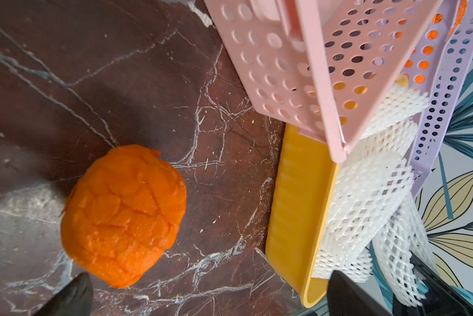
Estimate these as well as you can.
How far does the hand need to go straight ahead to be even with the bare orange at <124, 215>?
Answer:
approx. 0.016m
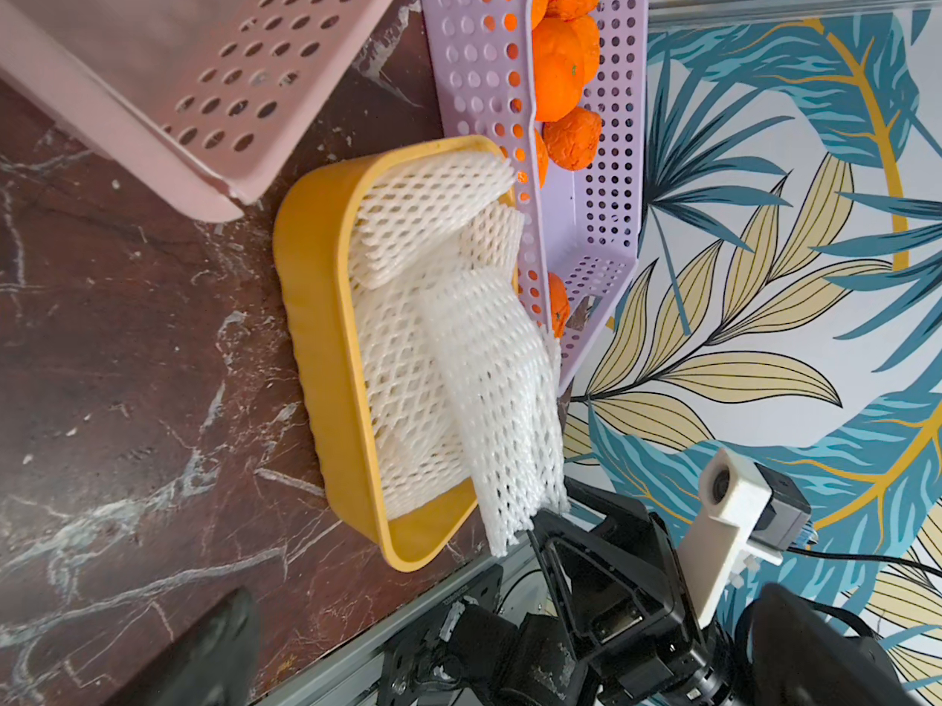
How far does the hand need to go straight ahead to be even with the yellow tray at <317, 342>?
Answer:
approx. 0.162m
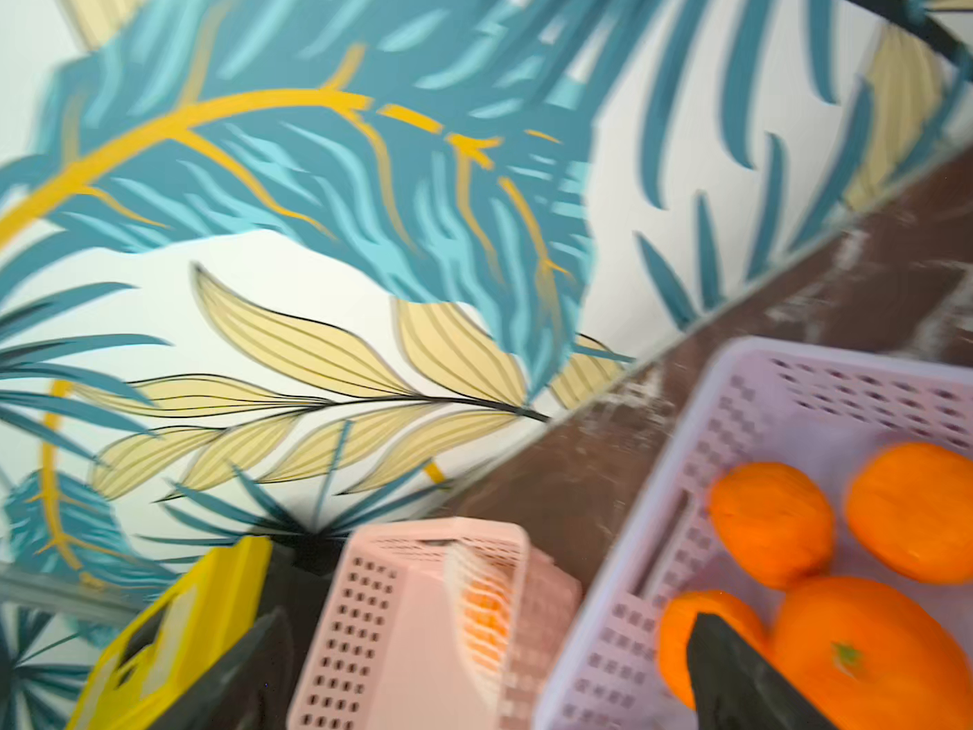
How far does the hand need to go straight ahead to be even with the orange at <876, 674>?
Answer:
approx. 0.062m
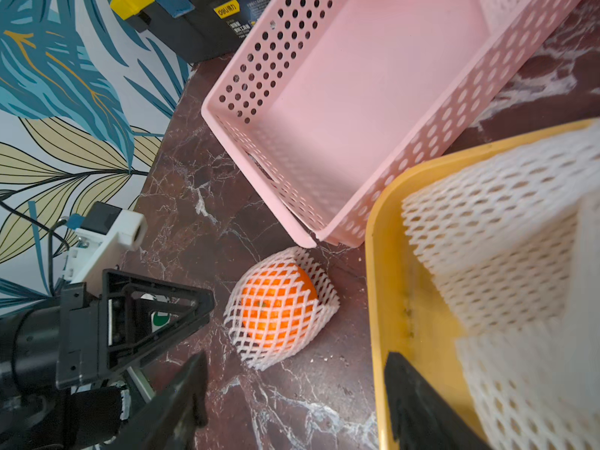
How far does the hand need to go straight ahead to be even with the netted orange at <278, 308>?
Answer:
approx. 0.094m
